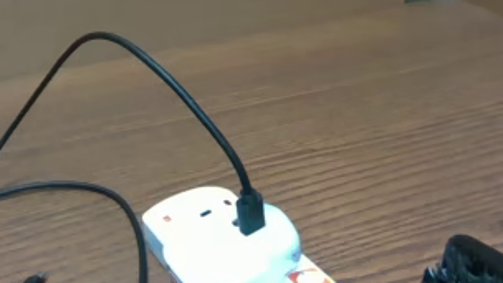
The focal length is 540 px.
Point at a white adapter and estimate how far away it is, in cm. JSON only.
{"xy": [227, 267], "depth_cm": 26.4}
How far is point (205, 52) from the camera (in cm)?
62.9
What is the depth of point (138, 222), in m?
0.38
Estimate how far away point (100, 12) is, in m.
0.62
